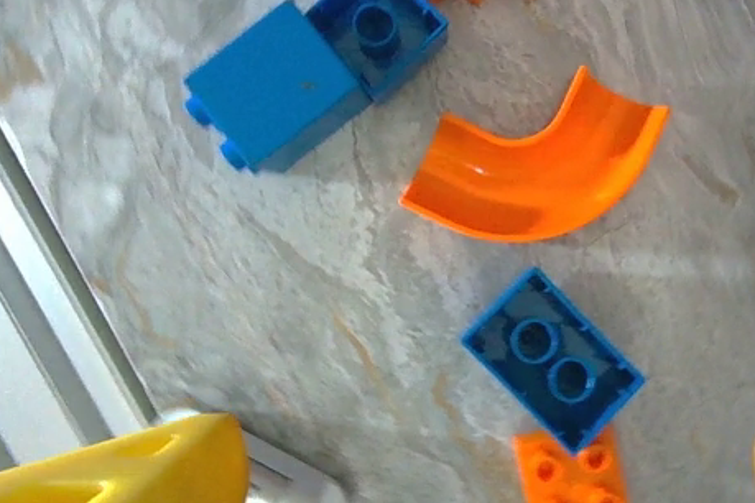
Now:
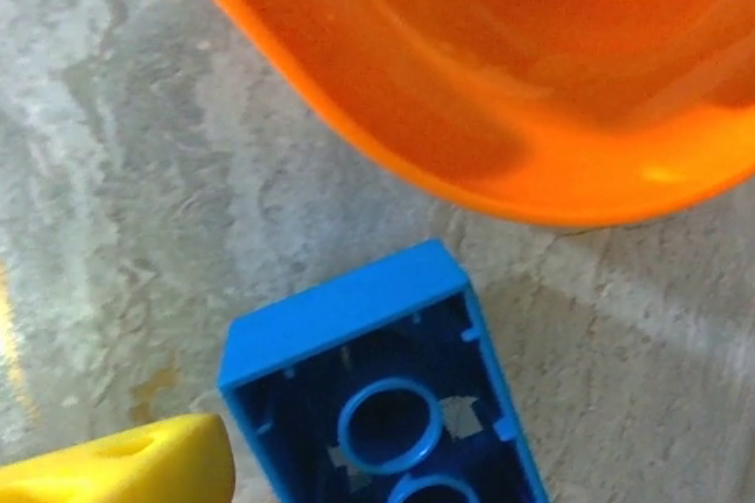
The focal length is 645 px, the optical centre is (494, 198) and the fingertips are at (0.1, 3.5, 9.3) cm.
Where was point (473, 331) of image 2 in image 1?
[548, 287]
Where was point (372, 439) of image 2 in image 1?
[530, 349]
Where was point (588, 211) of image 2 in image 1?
[576, 223]
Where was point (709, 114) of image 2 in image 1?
[612, 161]
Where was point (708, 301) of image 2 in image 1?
[682, 247]
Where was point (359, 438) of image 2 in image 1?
[523, 349]
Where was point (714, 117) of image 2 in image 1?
[615, 161]
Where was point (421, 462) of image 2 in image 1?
[556, 353]
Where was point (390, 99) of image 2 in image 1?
[482, 215]
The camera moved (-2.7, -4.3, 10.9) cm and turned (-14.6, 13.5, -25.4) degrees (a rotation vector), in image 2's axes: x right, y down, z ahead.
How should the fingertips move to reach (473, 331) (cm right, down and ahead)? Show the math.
Match in image 1: (548, 287)
Lens distortion: small
Without the rotation = (548, 287) rotated by (14.6, -13.5, 25.4) degrees = (392, 107)
Shift in y = 107 - 331 = -224 px
Pixels from centre = 107 - 198 = -91 px
Depth = (focal length * move down - pixels from centre * move ahead) / shift = (645 * (-4.3) - (-91) * 10.9) / (-224) = (-2773.5 - (-991.9)) / (-224) = -1781.6 / (-224) = 8.0 cm
Right of the camera = (x - centre x) * depth / focal length = (473 - 494) * 8.0 / 645 = -0.3 cm
Down from the camera = (y - centre y) * depth / focal length = (331 - 198) * 8.0 / 645 = 1.6 cm
Offset = (right, down, depth) - fingertips = (-0.3, 1.6, 8.0) - (0.1, 3.5, 9.3) = (-0.4, -1.9, -1.3) cm
Is that point where the fingertips would close? no
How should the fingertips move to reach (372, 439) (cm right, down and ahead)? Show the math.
Match in image 1: (530, 349)
Lens distortion: small
Without the rotation = (530, 349) rotated by (14.6, -13.5, 25.4) degrees = (349, 155)
Shift in y = 155 - 439 = -284 px
Pixels from centre = 155 - 198 = -43 px
Depth = (focal length * move down - pixels from centre * move ahead) / shift = (645 * (-4.3) - (-43) * 10.9) / (-284) = (-2773.5 - (-468.7)) / (-284) = -2304.8 / (-284) = 8.1 cm
Right of the camera = (x - centre x) * depth / focal length = (372 - 494) * 8.1 / 645 = -1.5 cm
Down from the camera = (y - centre y) * depth / focal length = (439 - 198) * 8.1 / 645 = 3.0 cm
Offset = (right, down, depth) - fingertips = (-1.5, 3.0, 8.1) - (0.1, 3.5, 9.3) = (-1.6, -0.5, -1.2) cm
Is that point where the fingertips would close? yes
